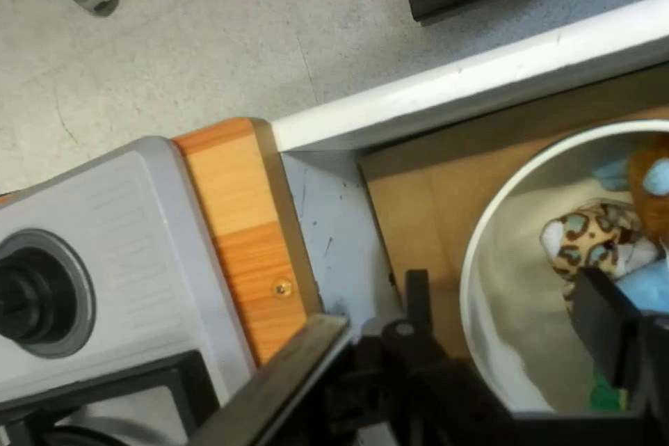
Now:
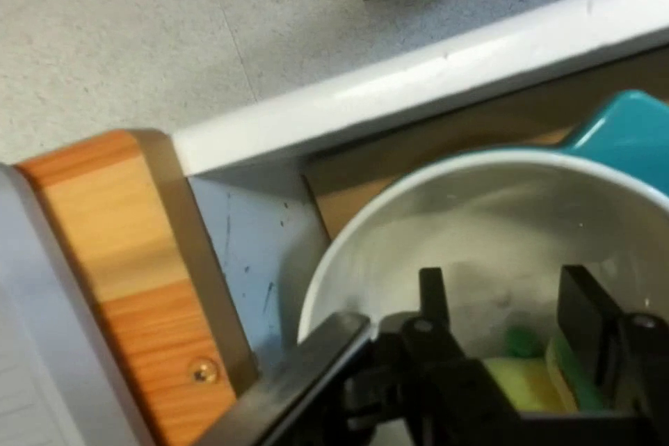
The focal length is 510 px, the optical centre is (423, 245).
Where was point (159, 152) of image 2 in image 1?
[263, 134]
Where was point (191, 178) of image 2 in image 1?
[282, 153]
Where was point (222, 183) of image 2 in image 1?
[301, 160]
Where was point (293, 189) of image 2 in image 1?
[351, 174]
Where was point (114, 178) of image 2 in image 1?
[234, 149]
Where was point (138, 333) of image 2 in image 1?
[240, 258]
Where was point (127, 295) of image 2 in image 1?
[235, 231]
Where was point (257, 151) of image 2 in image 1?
[329, 135]
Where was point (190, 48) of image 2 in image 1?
[267, 67]
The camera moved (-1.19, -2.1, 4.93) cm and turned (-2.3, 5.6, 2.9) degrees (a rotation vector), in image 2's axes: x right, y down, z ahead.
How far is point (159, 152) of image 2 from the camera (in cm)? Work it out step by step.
Same point in image 1: (263, 134)
Lens distortion: small
Corrected for the turn = (263, 134) rotated by (2.3, -5.6, -2.9) degrees = (198, 118)
Disparity in x = 198 - 159 = 39 px
Pixels from centre = 198 - 423 = -225 px
Depth = (focal length × move right - pixels from centre × move ahead) / disparity = (510 × (-1.19) - (-225) × 4.93) / 39 = (-606.9 - (-1109.25)) / 39 = 502.35 / 39 = 12.9 cm
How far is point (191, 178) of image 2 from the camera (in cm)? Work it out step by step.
Same point in image 1: (282, 153)
Lens distortion: small
Corrected for the turn = (282, 153) rotated by (2.3, -5.6, -2.9) degrees = (220, 137)
Disparity in y = 137 - 178 = -41 px
Pixels from centre = 137 - 245 = -108 px
Depth = (focal length × move down - pixels from centre × move ahead) / disparity = (510 × (-2.1) - (-108) × 4.93) / (-41) = (-1071 - (-532.44)) / (-41) = -538.56 / (-41) = 13.1 cm
